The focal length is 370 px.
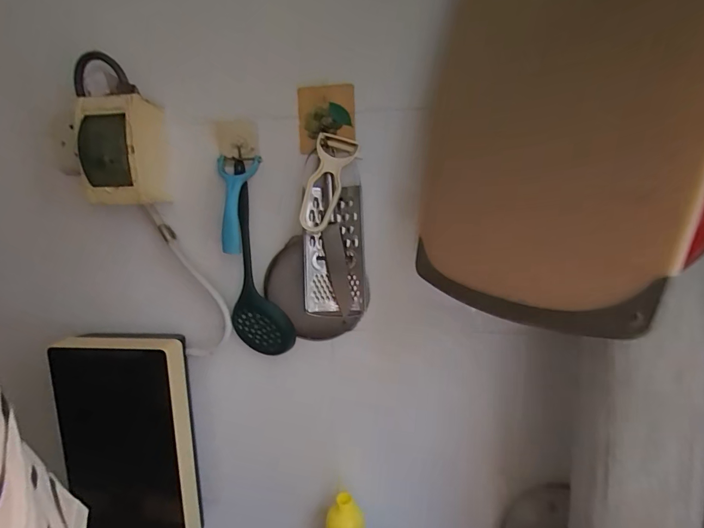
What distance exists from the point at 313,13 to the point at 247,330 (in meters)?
0.40

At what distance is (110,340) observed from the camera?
54.2 cm

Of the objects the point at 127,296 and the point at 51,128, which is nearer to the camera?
the point at 51,128

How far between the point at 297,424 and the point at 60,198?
0.55 m

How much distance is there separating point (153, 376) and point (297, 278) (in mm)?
234

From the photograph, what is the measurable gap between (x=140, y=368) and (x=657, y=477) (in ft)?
1.95

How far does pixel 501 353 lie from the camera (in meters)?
0.52

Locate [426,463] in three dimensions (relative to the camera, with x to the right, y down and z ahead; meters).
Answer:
(0.116, 0.313, 0.583)

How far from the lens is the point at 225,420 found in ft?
2.10

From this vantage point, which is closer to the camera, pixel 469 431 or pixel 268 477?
pixel 469 431

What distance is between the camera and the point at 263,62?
453 millimetres

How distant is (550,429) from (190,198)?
0.61 meters

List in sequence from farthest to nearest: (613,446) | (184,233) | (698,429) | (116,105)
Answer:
(184,233) → (116,105) → (613,446) → (698,429)

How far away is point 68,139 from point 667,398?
78.6 centimetres

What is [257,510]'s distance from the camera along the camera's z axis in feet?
2.03

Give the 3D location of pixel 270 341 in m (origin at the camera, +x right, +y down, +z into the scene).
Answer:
(-0.116, 0.110, 0.527)

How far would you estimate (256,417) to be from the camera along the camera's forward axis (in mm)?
640

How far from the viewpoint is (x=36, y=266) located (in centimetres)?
65.9

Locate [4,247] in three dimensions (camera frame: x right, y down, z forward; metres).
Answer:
(-0.599, -0.029, 0.641)

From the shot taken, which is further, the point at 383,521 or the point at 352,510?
the point at 383,521

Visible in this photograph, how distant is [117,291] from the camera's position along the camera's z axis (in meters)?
0.69

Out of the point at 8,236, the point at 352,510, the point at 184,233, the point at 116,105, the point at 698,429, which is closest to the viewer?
the point at 698,429

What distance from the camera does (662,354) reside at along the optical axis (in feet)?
1.02
